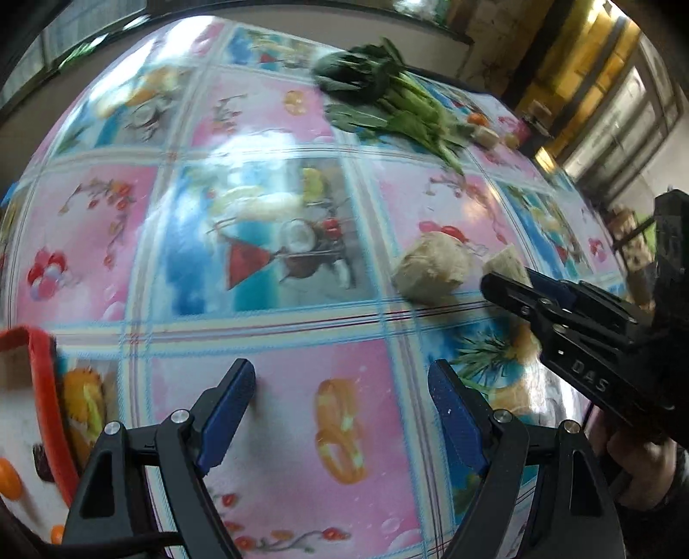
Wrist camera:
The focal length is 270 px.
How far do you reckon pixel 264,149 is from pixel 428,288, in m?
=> 0.165
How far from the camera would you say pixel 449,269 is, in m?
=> 0.131
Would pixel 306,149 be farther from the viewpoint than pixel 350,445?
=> yes
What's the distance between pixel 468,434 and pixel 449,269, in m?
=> 0.085
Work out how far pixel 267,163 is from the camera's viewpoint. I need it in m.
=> 0.181
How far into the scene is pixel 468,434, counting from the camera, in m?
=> 0.070
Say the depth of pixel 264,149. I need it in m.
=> 0.187
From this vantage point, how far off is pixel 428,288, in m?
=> 0.141
